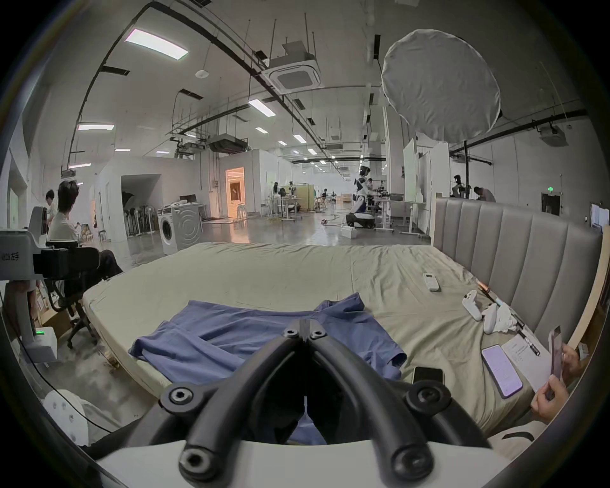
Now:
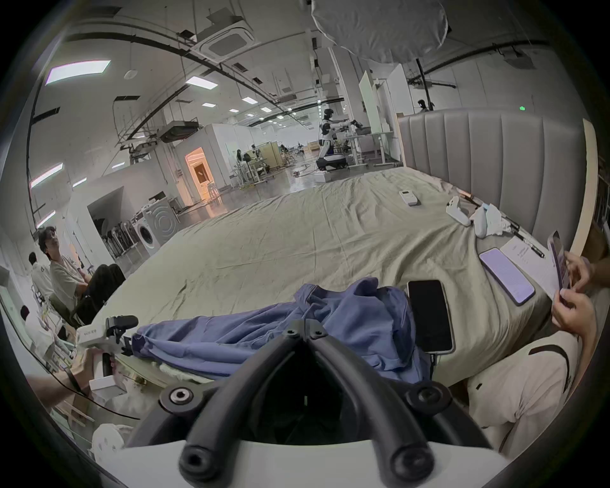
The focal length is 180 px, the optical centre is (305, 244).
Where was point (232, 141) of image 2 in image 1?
[272, 171]
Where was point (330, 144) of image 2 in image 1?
[363, 201]
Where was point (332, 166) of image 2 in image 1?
[360, 224]
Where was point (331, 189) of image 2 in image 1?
[359, 253]
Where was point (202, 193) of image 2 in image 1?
[230, 210]
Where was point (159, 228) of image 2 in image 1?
[181, 230]
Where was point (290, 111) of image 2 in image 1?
[333, 158]
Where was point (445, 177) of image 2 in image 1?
[468, 265]
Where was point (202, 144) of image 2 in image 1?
[245, 164]
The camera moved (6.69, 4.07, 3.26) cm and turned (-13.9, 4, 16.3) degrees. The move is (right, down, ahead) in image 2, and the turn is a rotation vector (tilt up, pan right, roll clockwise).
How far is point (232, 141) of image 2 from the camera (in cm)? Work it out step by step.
Same point in image 1: (272, 171)
Lens distortion: too large to triangulate
Estimated depth ≈ 626.8 cm
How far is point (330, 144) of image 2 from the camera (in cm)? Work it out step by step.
Same point in image 1: (363, 201)
Lens distortion: too large to triangulate
Estimated depth ≈ 383.1 cm
